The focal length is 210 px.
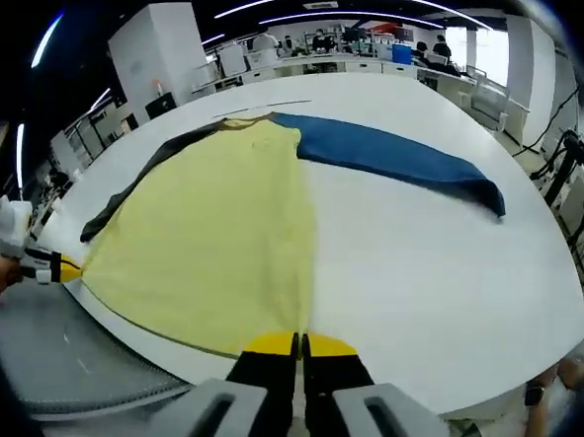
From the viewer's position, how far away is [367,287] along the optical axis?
5.40 inches

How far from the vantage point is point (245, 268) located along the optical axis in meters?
0.159

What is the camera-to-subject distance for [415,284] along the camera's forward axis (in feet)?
0.425

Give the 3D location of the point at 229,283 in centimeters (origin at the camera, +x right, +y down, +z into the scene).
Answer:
(-4.8, 5.0, 15.1)

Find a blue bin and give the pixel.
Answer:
[400, 53]

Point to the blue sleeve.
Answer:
(394, 158)

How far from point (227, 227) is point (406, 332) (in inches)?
6.89

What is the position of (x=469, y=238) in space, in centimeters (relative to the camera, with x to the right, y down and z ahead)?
(16.4, 1.4, 14.0)

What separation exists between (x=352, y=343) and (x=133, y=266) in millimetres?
222

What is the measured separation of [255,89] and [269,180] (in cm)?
68.9

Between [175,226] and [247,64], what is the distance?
2534mm

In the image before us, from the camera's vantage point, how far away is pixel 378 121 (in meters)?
0.334

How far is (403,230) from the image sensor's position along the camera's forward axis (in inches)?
6.38

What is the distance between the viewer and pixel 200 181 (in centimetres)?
25.8

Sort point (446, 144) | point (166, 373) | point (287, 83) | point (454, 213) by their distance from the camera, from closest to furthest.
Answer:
point (166, 373), point (454, 213), point (446, 144), point (287, 83)

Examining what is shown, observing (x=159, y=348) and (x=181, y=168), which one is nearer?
(x=159, y=348)

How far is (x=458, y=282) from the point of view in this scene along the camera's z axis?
0.392 ft

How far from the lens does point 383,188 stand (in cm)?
19.8

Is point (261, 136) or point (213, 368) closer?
point (213, 368)
